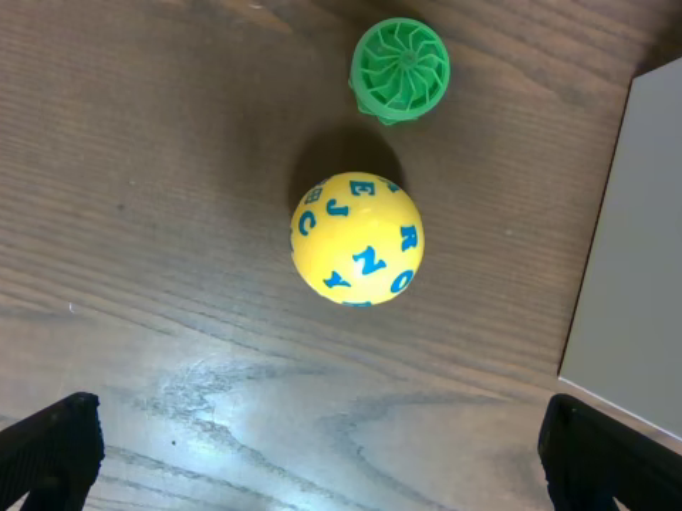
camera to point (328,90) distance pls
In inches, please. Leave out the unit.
10.2

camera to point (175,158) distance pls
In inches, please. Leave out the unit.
9.8

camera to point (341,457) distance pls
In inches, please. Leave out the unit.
10.6

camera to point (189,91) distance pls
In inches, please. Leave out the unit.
9.8

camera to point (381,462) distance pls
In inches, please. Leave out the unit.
10.7

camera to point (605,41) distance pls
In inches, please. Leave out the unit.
11.0

